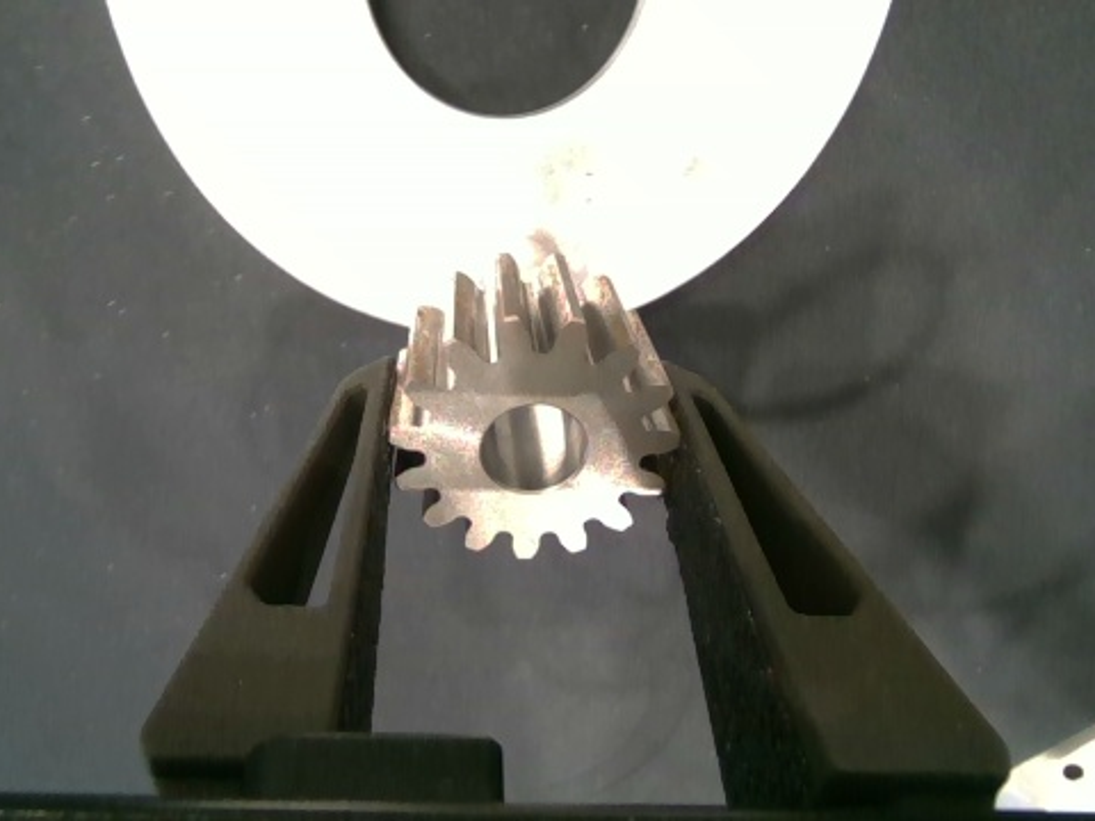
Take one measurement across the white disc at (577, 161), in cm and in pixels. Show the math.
Physical size: about 12.5 cm
Edges: (179, 161), (810, 161)
Size in pixels = 810 - 179 = 631 px
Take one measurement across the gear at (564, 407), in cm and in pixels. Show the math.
Physical size: about 3.9 cm
Edges: (393, 407), (667, 407)
Size in pixels = 667 - 393 = 274 px
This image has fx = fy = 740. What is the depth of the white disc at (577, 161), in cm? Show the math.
Depth = focal length * physical size / size in pixels = 740 * 12.5 / 631 = 14.7 cm
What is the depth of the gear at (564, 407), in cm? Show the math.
Depth = focal length * physical size / size in pixels = 740 * 3.9 / 274 = 10.5 cm
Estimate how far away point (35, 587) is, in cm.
19.4
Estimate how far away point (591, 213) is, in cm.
15.0
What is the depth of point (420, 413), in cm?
10.6
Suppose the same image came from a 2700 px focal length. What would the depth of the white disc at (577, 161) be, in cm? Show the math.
Depth = focal length * physical size / size in pixels = 2700 * 12.5 / 631 = 53.5 cm
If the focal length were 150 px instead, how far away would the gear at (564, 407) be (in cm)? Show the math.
Depth = focal length * physical size / size in pixels = 150 * 3.9 / 274 = 2.1 cm
